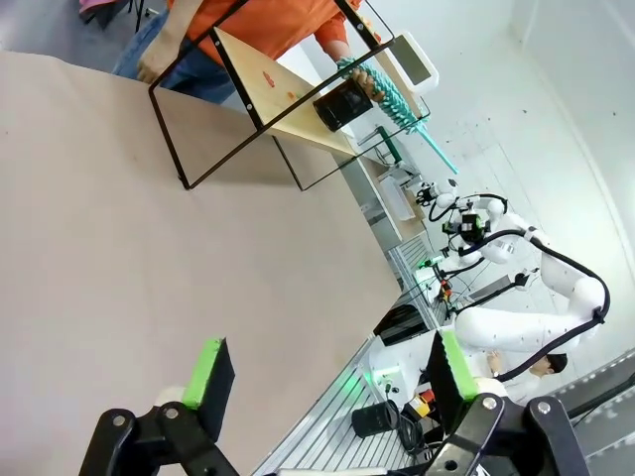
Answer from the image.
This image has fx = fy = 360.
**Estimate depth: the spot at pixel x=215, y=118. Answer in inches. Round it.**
27 inches.

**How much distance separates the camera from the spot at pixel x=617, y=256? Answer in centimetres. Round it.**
279 centimetres.

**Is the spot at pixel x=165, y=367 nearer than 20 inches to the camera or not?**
Yes.

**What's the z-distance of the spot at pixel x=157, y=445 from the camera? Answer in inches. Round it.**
3 inches.

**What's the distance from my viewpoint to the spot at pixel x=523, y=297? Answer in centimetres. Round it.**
335 centimetres.

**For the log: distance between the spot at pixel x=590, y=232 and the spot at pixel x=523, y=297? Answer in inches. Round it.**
39 inches.

